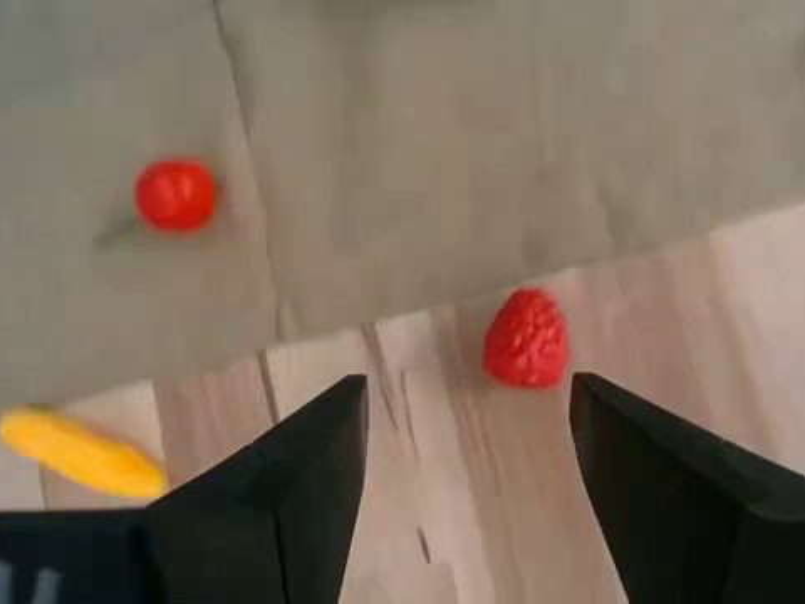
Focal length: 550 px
> find the forward offset of the red berry located at [527, 353] from the fingertips along the tool axis
Report lengths in inches.
1.4 inches
> To line the hand up with the tan cloth located at [498, 140], how far left or right, and how far up or down, in inches?
right: 0.5 inches and up: 1.7 inches
> In this wrist-cam shot, is the red berry located at [527, 353] on the left or the right side of the fingers?
right
> What's the forward offset of the tan cloth located at [498, 140] from the fingertips along the tool axis, in inches?
3.2 inches
